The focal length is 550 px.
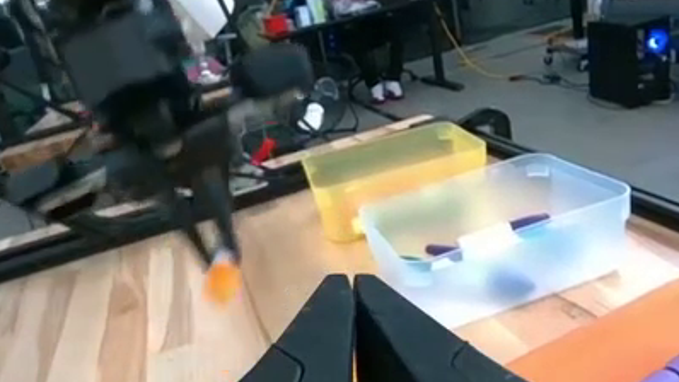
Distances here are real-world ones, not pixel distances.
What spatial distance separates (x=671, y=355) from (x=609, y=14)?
3.572 meters

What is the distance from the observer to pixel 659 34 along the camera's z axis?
3.141 m

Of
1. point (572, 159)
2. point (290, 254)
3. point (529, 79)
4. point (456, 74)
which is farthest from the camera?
point (456, 74)

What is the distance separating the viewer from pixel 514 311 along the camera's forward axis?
41.5cm

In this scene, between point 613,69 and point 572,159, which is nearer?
point 572,159

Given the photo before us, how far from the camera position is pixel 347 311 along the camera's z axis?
0.087m

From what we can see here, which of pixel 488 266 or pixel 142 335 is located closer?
pixel 488 266

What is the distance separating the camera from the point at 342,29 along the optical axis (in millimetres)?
4430

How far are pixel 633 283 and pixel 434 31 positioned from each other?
4.582m

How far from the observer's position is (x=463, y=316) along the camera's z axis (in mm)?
410

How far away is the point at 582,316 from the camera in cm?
39.7

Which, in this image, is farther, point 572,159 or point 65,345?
point 572,159

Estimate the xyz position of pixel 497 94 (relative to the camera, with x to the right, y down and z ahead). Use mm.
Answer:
(1143, -700, 4140)

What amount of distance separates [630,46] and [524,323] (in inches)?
128.29

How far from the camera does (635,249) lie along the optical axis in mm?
458

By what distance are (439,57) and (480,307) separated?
448.6 centimetres

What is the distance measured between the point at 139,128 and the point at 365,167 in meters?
0.409

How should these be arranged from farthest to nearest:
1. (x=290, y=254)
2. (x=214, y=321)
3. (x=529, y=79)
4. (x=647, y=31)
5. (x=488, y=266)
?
(x=529, y=79) → (x=647, y=31) → (x=290, y=254) → (x=214, y=321) → (x=488, y=266)

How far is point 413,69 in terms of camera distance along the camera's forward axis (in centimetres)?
487.9

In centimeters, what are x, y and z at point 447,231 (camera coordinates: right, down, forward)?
(10.1, 3.8, 52.8)

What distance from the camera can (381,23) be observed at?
4.507 metres

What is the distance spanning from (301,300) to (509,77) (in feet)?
14.295

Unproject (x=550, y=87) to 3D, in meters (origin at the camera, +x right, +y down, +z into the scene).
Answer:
(1.495, -0.733, 4.062)
